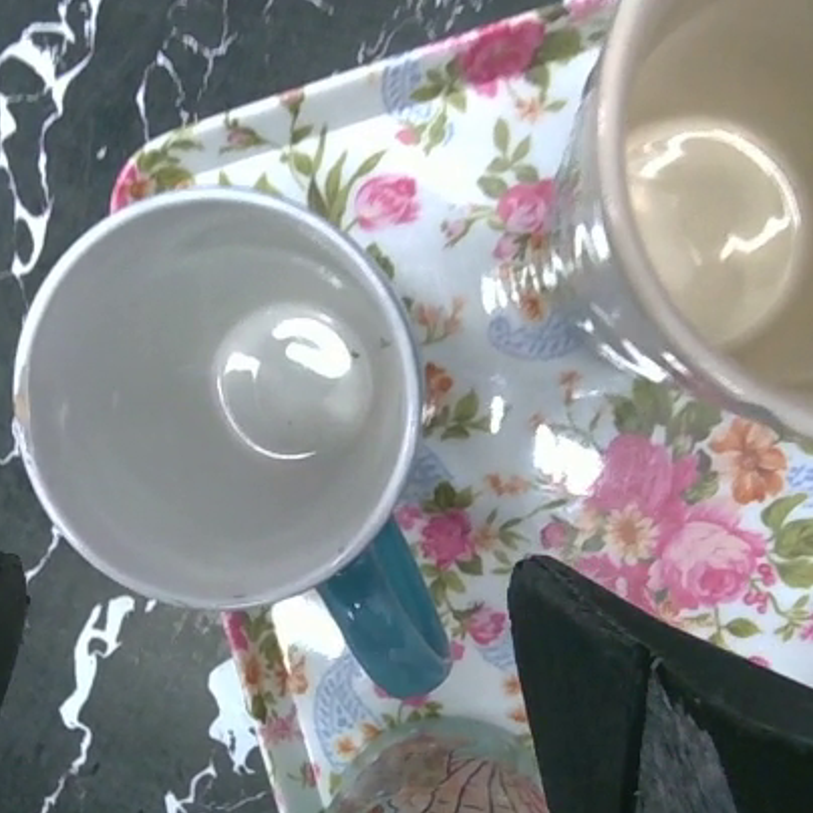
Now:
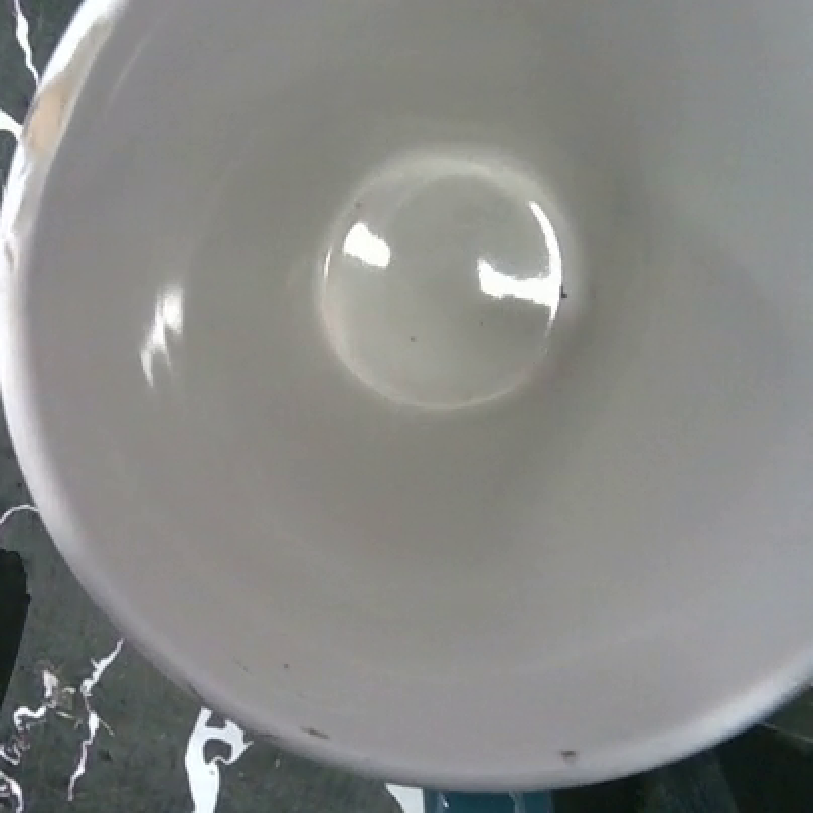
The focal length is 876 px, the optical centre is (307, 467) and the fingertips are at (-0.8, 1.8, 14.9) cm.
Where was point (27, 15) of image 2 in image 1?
[47, 153]
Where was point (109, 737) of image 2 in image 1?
[26, 628]
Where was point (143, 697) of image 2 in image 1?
[54, 600]
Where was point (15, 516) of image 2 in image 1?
out of view
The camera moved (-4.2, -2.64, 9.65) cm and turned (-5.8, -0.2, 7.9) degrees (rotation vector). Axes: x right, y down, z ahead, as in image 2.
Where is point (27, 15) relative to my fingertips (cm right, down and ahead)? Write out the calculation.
Same point in image 1: (47, 153)
Lens distortion: small
With the camera's turn undone = (47, 153) rotated by (5.8, 0.2, -7.9) degrees = (-9, 90)
Parallax in y = 90 - 15 = 75 px
Pixels from centre = 90 - 467 = -377 px
Depth = (focal length * move down - pixels from centre * move ahead) / parallax = (876 * (-2.64) - (-377) * 9.65) / 75 = (-2312.64 - (-3638.05)) / 75 = 1325.41 / 75 = 17.7 cm
Right of the camera ≈ -5.7 cm
Down from the camera ≈ -9.3 cm
From the fingertips = (right, down, depth) - fingertips = (-5.7, -9.3, 17.7) - (-0.8, 1.8, 14.9) = (-4.9, -11.1, 2.8) cm
Between the fingers? no
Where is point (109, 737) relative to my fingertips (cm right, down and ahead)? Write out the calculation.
Same point in image 1: (26, 628)
Lens distortion: small
With the camera's turn undone = (26, 628) rotated by (5.8, 0.2, -7.9) degrees = (52, 574)
Parallax in y = 574 - 737 = -163 px
Pixels from centre = 574 - 467 = 107 px
Depth = (focal length * move down - pixels from centre * move ahead) / parallax = (876 * (-2.64) - 107 * 9.65) / (-163) = (-2312.64 - 1032.55) / (-163) = -3345.19 / (-163) = 20.5 cm
Right of the camera = (x - centre x) * depth / focal length = (109 - 307) * 20.5 / 876 = -4.6 cm
Down from the camera = (y - centre y) * depth / focal length = (737 - 467) * 20.5 / 876 = 6.3 cm
From the fingertips = (right, down, depth) - fingertips = (-4.6, 6.3, 20.5) - (-0.8, 1.8, 14.9) = (-3.8, 4.5, 5.6) cm
Between the fingers? no
